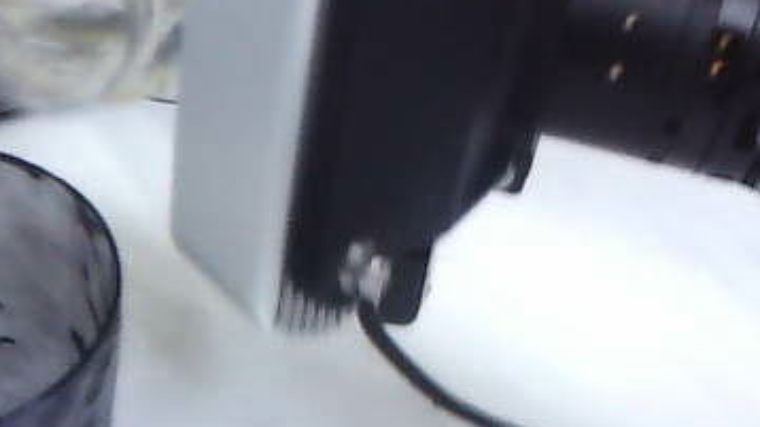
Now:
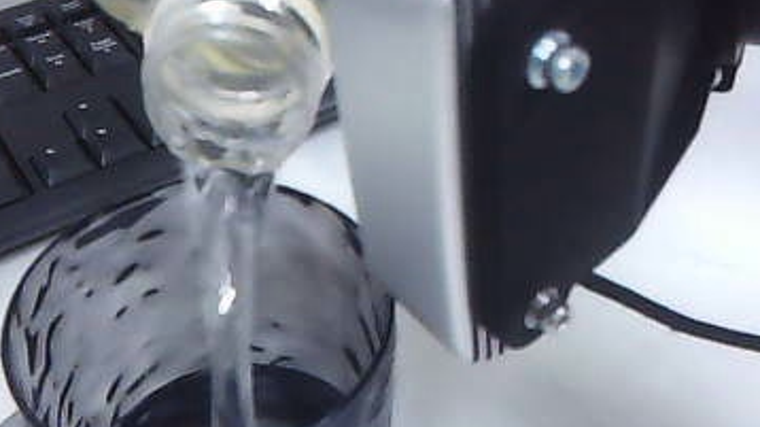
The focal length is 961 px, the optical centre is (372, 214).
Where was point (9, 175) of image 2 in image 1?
out of view
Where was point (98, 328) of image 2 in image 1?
out of view
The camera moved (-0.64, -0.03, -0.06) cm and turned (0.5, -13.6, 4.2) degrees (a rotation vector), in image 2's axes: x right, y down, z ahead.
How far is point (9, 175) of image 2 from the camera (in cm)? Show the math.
In image 1: out of view, so can't triangulate
Estimated depth ≈ 33.3 cm
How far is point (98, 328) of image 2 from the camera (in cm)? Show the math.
In image 1: out of view, so can't triangulate
Estimated depth ≈ 22.3 cm
